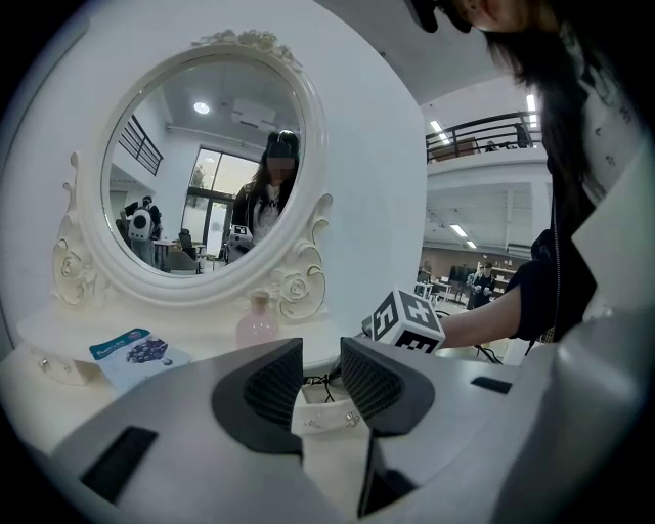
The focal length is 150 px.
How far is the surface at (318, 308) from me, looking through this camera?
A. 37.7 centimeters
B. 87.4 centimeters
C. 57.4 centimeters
A
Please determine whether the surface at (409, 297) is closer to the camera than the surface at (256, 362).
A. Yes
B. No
B
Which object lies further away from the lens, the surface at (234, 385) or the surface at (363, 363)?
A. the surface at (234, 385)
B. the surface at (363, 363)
B
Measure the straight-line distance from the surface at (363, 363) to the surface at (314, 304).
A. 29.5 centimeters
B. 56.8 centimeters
A
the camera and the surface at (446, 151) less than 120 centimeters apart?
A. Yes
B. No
B
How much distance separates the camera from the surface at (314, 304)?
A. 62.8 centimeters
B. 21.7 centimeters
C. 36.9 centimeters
C
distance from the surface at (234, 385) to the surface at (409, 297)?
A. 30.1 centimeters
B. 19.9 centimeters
B
